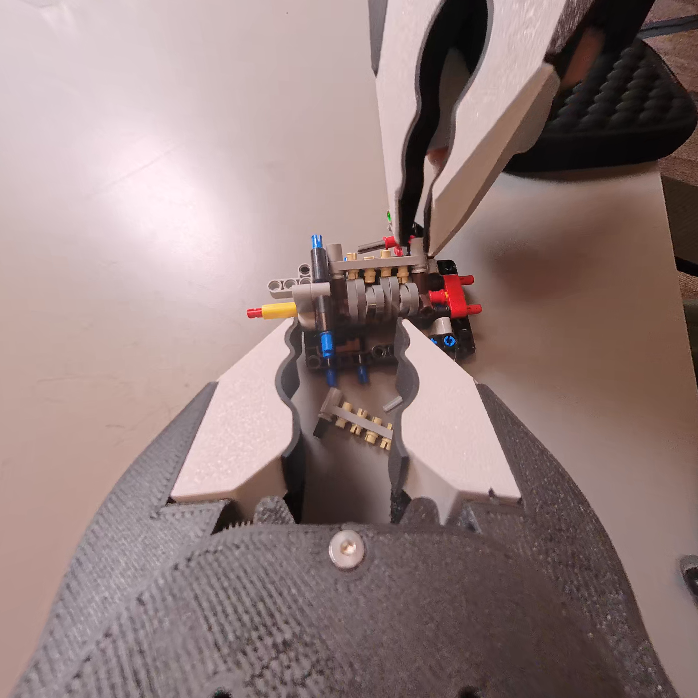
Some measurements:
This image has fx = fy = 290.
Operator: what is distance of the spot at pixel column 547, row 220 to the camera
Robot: 19.5 centimeters
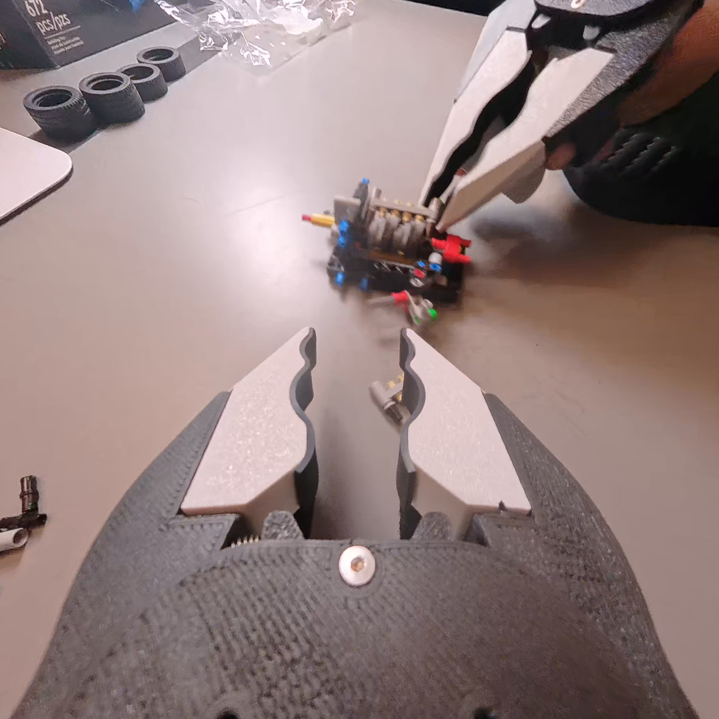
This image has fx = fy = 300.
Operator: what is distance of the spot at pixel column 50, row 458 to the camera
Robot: 14.8 centimeters
